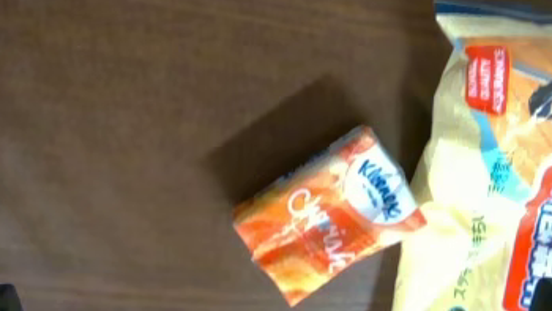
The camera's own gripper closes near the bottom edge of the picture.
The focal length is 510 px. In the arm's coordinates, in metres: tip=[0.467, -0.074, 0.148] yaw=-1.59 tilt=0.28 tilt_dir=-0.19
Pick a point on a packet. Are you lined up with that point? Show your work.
Packet: at (551, 177)
Where the gripper would land: (262, 140)
Error right in the image: about 0.125 m
Error up in the image: about -0.009 m
Image right, in the arm's axes = (cos(yaw), sin(yaw)) = (cos(-1.59), sin(-1.59)) = (-0.019, -1.000)
Image up, in the arm's axes = (-sin(yaw), cos(yaw)) = (1.000, -0.019)
Move = error right * image right + error up * image up = 0.125 * (-0.019, -1.000) + (-0.009) * (1.000, -0.019) = (-0.011, -0.125) m
New position = tip + move = (0.467, -0.074) + (-0.011, -0.125) = (0.456, -0.199) m
Length of the move = sqrt((-0.011)^2 + (-0.125)^2) = 0.125 m
Lined up (within 0.02 m)? 0.125 >= 0.02, so no
